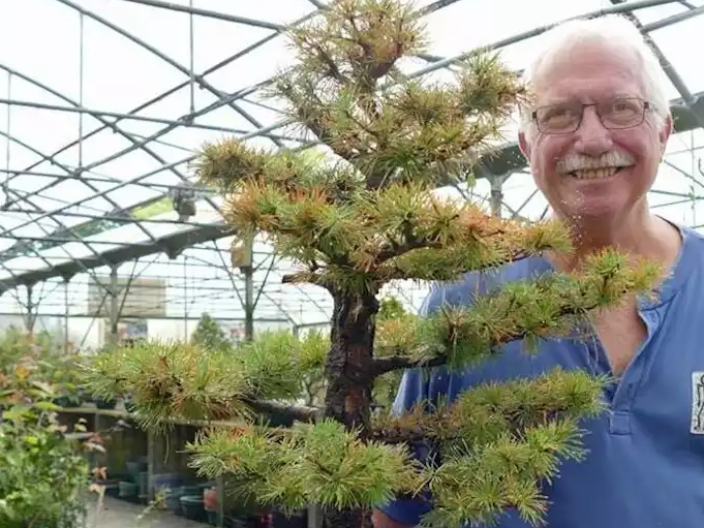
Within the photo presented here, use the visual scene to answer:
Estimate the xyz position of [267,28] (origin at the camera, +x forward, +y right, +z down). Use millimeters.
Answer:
(5607, -472, -1326)

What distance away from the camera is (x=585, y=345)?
4.04 feet

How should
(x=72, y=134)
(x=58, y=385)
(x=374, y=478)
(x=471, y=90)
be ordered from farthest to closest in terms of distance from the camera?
1. (x=72, y=134)
2. (x=58, y=385)
3. (x=471, y=90)
4. (x=374, y=478)

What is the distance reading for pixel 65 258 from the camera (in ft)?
52.7

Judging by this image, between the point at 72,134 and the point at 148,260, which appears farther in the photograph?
the point at 148,260

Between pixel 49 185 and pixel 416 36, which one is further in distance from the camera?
pixel 49 185

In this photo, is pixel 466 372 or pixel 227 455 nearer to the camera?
pixel 227 455

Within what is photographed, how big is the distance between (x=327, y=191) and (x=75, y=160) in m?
9.84

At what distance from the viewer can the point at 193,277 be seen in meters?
16.3

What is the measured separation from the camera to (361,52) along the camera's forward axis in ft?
3.67

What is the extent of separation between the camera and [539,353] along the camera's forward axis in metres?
1.24

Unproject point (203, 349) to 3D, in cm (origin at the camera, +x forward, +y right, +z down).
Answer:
(110, -16, 9)

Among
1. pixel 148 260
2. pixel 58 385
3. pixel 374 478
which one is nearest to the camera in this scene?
pixel 374 478

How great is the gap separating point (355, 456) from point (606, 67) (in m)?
0.56

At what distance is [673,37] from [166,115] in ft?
14.3

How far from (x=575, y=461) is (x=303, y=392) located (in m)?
0.35

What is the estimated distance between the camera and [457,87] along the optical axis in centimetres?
111

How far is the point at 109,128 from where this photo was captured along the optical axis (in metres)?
8.80

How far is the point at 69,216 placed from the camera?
12.6 m

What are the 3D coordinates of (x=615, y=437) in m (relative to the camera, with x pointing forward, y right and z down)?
(1.18, 0.32, 0.21)

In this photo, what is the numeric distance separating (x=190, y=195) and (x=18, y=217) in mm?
4937

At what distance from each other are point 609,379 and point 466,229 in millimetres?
303

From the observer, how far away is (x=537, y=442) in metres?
0.99
